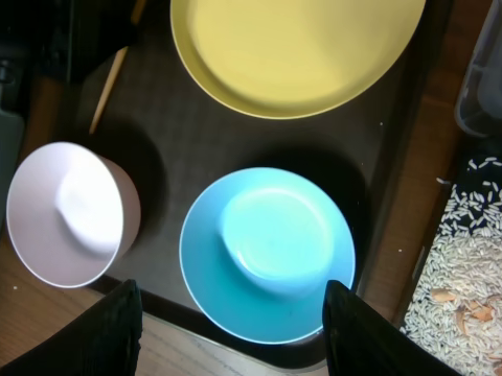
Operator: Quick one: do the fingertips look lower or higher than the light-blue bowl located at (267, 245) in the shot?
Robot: Lower
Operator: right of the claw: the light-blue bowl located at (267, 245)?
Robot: Yes
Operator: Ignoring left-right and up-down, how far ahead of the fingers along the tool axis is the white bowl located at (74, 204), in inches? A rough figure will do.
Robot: 8 in
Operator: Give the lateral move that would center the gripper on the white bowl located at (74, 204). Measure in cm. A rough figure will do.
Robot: 15 cm left
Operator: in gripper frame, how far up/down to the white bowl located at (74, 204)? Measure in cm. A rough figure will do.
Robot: 8 cm down
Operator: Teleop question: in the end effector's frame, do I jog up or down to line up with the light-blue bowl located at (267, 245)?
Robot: Down
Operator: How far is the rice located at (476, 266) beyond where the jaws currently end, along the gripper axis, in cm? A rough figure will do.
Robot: 11 cm
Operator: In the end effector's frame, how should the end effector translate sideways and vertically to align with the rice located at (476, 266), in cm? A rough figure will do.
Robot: 17 cm right and 7 cm down
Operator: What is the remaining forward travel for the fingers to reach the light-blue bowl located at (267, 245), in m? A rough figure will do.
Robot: 0.15 m
